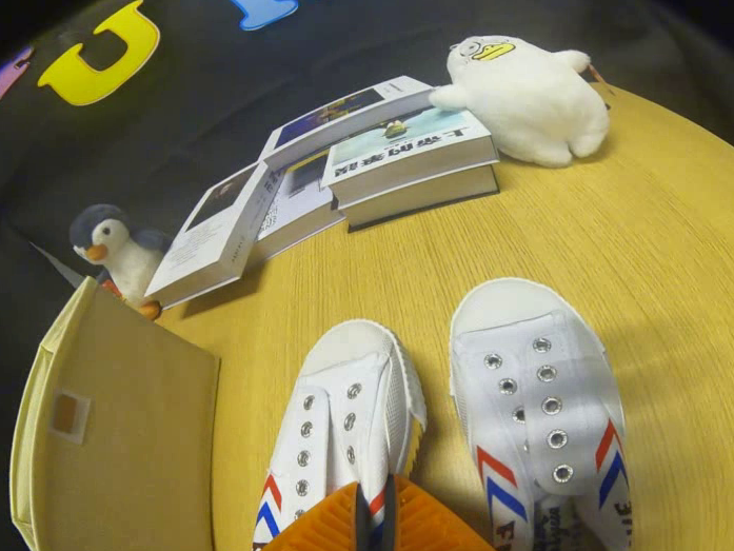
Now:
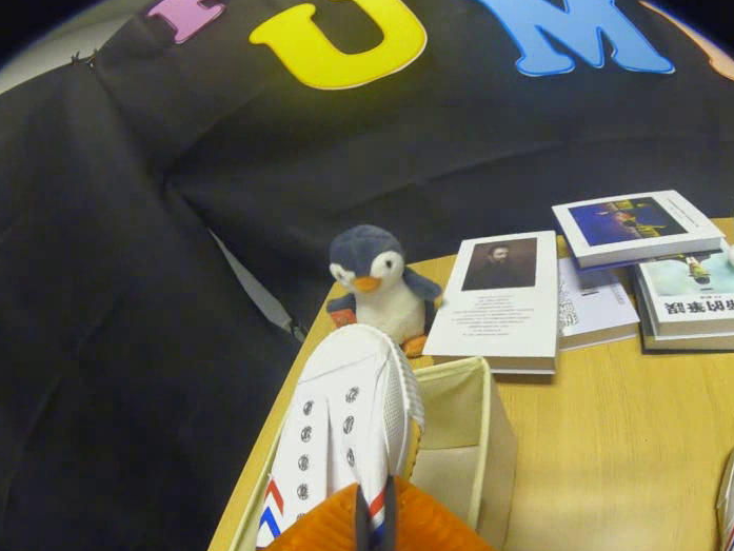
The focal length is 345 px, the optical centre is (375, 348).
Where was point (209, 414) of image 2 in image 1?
hidden
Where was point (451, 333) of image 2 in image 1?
[163, 272]
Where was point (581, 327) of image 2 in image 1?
[276, 226]
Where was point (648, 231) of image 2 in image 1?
[340, 114]
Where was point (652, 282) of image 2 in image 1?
[334, 156]
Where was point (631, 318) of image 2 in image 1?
[325, 200]
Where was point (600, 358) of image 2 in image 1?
[305, 251]
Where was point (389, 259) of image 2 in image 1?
[105, 227]
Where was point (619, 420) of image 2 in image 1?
[312, 309]
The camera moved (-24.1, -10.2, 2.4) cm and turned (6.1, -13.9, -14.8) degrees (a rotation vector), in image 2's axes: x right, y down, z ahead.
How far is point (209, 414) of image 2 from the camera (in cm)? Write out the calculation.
Match in image 1: hidden, so can't triangulate
Depth ≈ 92.2 cm
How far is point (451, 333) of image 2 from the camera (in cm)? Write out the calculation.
Match in image 1: (163, 272)
Lens distortion: too large to triangulate
Depth ≈ 42.7 cm
